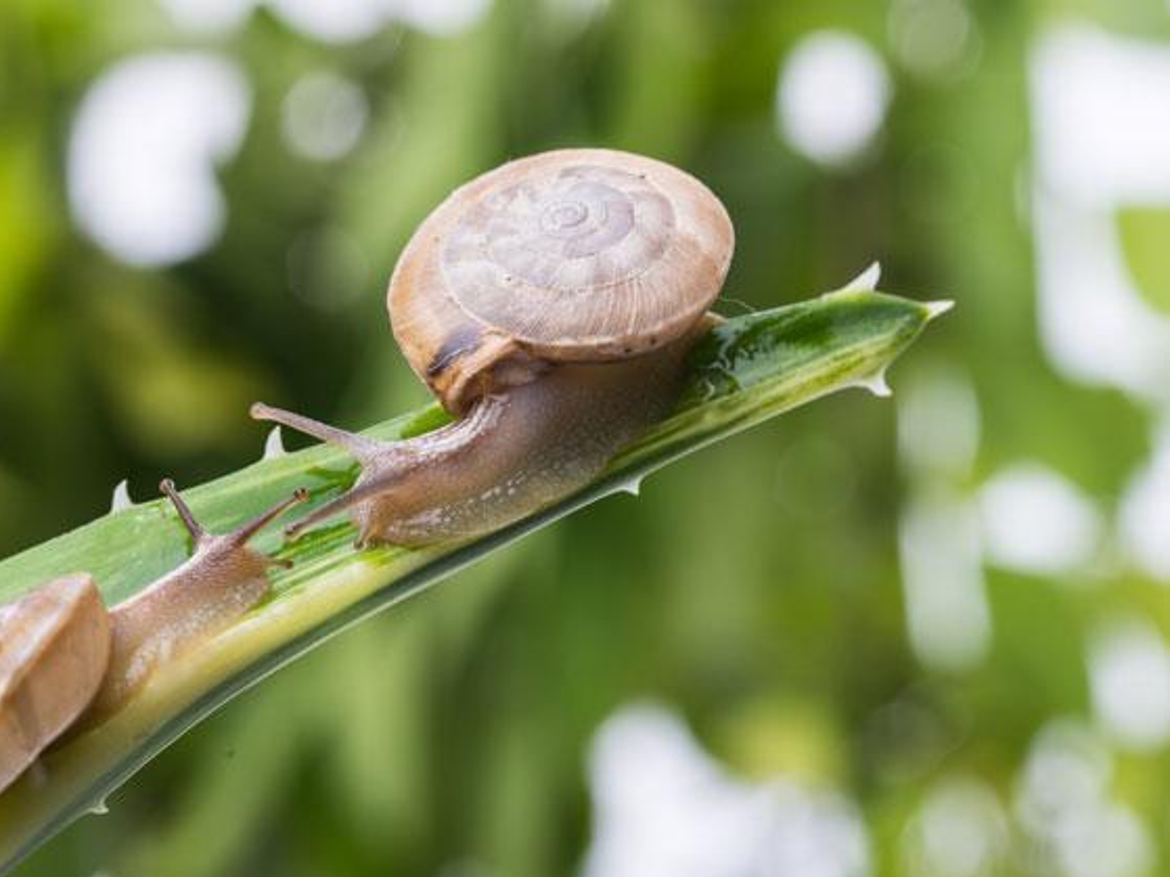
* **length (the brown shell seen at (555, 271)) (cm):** 2.5
